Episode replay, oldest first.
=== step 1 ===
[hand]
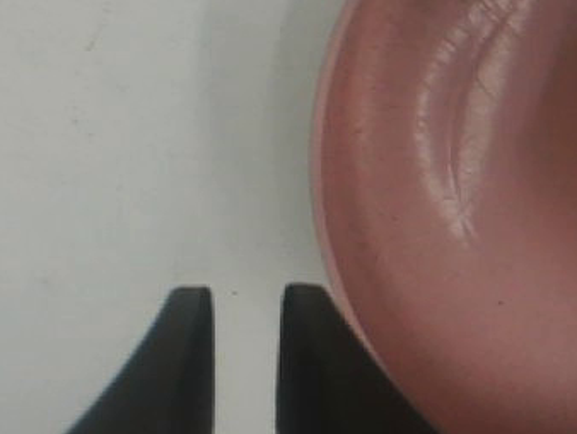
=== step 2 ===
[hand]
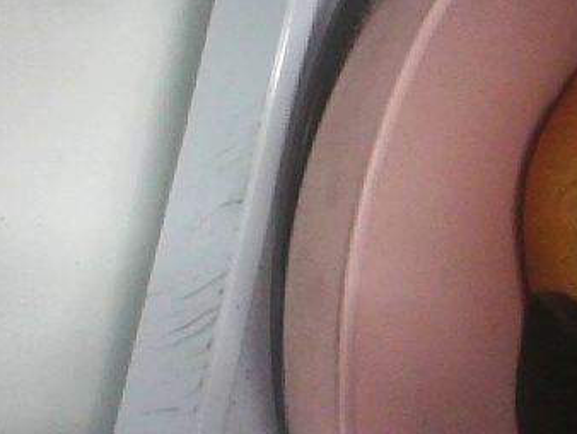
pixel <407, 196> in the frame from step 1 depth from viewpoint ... 26.0 centimeters
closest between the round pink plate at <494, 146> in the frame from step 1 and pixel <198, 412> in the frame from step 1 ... pixel <198, 412> in the frame from step 1
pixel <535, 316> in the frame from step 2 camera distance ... 12.1 centimeters
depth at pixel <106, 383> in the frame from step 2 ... 21.8 centimeters
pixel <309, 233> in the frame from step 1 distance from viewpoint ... 26.3 centimeters
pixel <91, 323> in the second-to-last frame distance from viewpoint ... 26.5 centimeters
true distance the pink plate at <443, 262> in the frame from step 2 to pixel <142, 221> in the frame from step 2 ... 7.8 centimeters
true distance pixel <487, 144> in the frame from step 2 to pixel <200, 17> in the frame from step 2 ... 8.3 centimeters
